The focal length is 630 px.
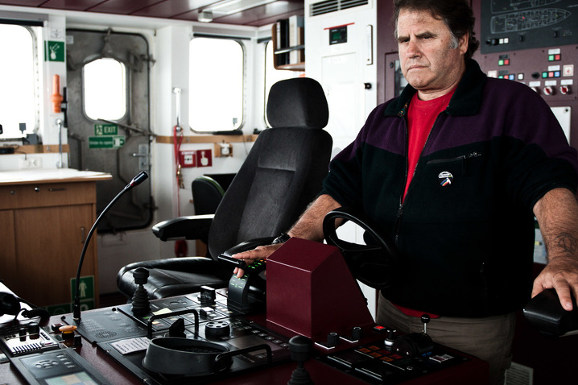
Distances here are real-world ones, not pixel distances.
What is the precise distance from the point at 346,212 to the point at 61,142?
4215 mm

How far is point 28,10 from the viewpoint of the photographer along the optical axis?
5.05m

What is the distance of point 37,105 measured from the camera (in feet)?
17.2

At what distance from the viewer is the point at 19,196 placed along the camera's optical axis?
13.6 ft

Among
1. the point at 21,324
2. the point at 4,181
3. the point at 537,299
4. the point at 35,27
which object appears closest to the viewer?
the point at 537,299

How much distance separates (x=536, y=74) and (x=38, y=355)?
2.65 m

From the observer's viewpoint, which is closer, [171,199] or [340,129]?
[340,129]

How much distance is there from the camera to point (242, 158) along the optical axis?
629cm

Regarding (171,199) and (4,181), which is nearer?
(4,181)

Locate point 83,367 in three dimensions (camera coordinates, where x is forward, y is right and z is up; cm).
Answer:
(119, -39, -33)

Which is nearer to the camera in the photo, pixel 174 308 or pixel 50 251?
pixel 174 308

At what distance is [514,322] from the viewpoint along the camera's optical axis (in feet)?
5.36

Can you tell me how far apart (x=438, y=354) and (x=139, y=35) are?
5191 millimetres

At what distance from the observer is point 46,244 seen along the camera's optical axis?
13.9 feet

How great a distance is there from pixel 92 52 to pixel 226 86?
1.38 meters

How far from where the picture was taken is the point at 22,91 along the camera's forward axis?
5.21m

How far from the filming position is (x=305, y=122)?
2.75 metres

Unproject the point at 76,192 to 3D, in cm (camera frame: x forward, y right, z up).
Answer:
(438, -148, 0)

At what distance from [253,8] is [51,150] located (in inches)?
81.0

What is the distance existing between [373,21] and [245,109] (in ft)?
8.72

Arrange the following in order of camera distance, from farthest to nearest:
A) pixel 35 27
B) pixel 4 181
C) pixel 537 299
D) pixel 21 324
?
pixel 35 27, pixel 4 181, pixel 21 324, pixel 537 299

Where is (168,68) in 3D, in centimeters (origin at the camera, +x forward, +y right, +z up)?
(579, -111, 114)

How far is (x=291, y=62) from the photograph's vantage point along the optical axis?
541 centimetres
